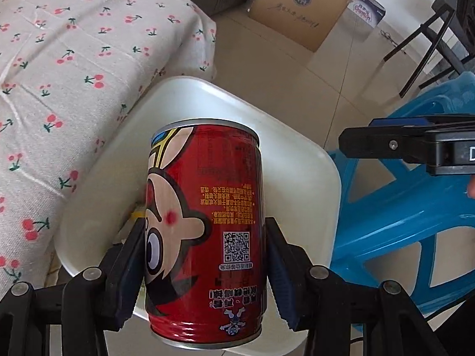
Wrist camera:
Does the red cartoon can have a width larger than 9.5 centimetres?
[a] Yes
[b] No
b
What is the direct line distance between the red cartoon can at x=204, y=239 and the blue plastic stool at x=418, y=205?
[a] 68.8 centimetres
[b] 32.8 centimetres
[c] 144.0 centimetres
b
